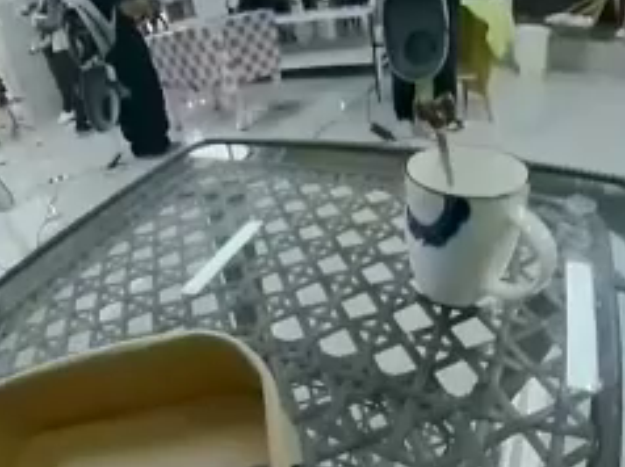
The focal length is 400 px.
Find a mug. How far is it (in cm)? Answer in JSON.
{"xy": [468, 219], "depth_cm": 21.1}
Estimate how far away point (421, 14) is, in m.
1.537
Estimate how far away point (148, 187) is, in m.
0.536
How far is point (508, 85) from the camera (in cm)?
278.3
